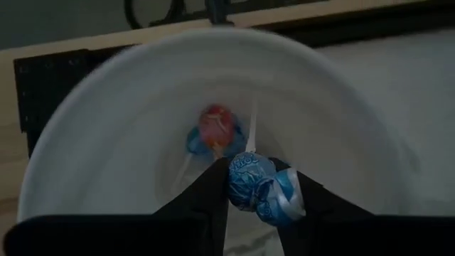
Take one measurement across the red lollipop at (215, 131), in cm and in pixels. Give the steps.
Actual span: about 2.5 cm
Opposite edges: (200, 131), (233, 131)
Span in the image = 233 - 200 = 33 px
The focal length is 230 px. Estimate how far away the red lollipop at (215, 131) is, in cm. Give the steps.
Depth = focal length * actual span / span in the image = 230 * 2.5 / 33 = 17.4 cm
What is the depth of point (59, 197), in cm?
9.8
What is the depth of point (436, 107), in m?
0.199
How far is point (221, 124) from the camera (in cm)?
17.0
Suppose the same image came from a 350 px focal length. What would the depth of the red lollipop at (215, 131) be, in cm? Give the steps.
Depth = focal length * actual span / span in the image = 350 * 2.5 / 33 = 26.5 cm
